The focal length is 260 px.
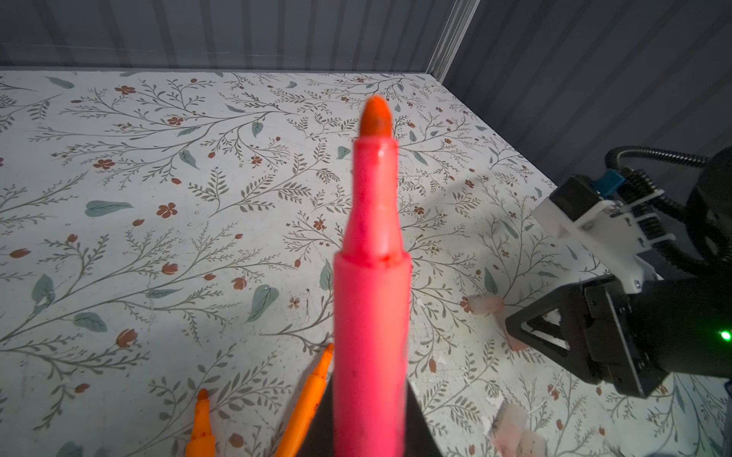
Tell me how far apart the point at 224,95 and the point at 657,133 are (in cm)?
68.4

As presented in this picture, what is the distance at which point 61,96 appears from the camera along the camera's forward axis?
28.4 centimetres

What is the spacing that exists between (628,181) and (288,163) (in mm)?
331

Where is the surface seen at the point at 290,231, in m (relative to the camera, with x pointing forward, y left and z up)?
(0.269, 0.079, -0.003)

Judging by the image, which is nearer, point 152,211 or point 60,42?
point 152,211

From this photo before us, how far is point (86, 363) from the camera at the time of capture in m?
0.167

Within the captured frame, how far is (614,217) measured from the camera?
20.0 centimetres

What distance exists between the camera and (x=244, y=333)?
20.3 centimetres

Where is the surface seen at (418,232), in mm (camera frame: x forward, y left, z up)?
(321, -64, -4)

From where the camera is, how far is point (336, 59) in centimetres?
53.8

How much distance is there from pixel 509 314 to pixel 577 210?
132mm

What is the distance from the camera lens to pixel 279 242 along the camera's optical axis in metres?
0.258

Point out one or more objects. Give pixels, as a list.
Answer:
- pink-red pen [370,277]

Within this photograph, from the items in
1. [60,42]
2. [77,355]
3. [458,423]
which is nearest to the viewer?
[77,355]

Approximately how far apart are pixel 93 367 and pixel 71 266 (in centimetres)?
8.0

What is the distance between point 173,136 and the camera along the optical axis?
11.67 inches

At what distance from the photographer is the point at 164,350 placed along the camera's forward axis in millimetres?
182

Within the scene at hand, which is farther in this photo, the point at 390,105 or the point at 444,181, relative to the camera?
the point at 390,105
